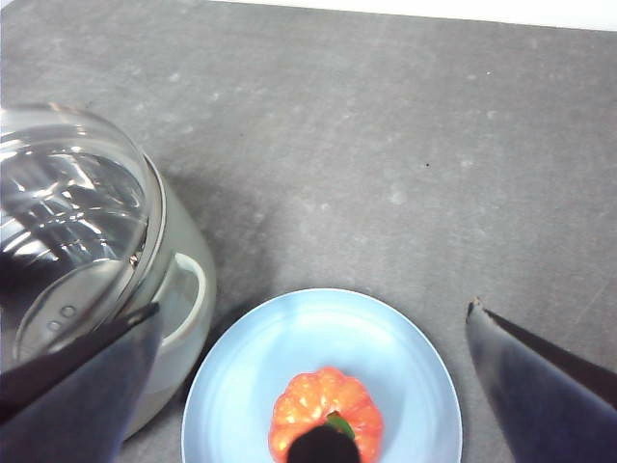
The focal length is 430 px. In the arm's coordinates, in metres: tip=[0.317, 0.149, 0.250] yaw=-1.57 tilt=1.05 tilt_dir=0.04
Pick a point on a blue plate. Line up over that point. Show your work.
Blue plate: at (307, 330)
Spot straight below the gripper: (331, 443)
Gap right in the image ≈ -0.022 m
Gap up in the image ≈ 0.103 m
Image right, in the arm's axes = (cos(yaw), sin(yaw)) = (cos(-1.57), sin(-1.57)) = (0.001, -1.000)
Image up, in the arm's axes = (-sin(yaw), cos(yaw)) = (1.000, 0.001)
Move = gap right × image right + gap up × image up = -0.022 × (0.001, -1.000) + 0.103 × (1.000, 0.001) = (0.103, 0.022) m
Goal = tip + move = (0.317, 0.149) + (0.103, 0.022) = (0.420, 0.171) m
Distance to move = √(0.103² + 0.022²) = 0.105 m
Lined up already (within 0.02 m)? 0.105 ≥ 0.02, so no
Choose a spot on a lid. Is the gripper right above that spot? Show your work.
Lid: at (75, 187)
Spot straight below the gripper: (331, 443)
Gap right in the image ≈ -0.215 m
Gap up in the image ≈ 0.198 m
Image right, in the arm's axes = (cos(yaw), sin(yaw)) = (cos(-1.57), sin(-1.57)) = (0.001, -1.000)
Image up, in the arm's axes = (-sin(yaw), cos(yaw)) = (1.000, 0.001)
Move = gap right × image right + gap up × image up = -0.215 × (0.001, -1.000) + 0.198 × (1.000, 0.001) = (0.198, 0.215) m
Goal = tip + move = (0.317, 0.149) + (0.198, 0.215) = (0.515, 0.364) m
Distance to move = √(0.198² + 0.215²) = 0.292 m
Lined up (within 0.02 m)? 0.292 ≥ 0.02, so no
